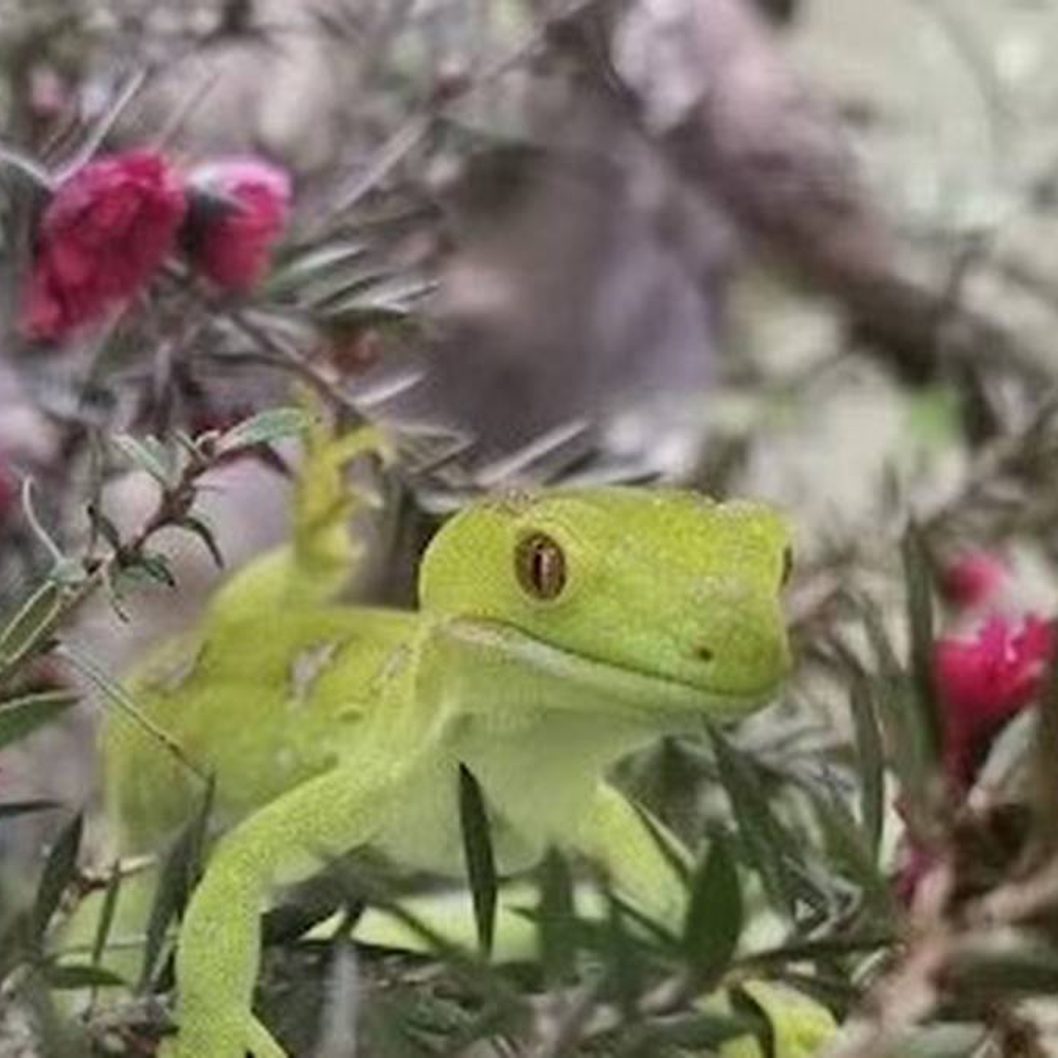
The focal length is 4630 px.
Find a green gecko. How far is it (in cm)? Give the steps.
Pixel: (433, 704)
Edges: (71, 925), (789, 546)
Size in the image = √((789 − 71)² + (925 − 546)²) = 812 px
Actual size ≈ 6.0 cm
Distance = focal length × actual size / size in the image = 4630 × 6.0 / 812 = 34.2 cm
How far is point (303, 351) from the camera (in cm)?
39.3
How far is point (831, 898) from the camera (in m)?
0.31
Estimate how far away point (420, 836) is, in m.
0.35
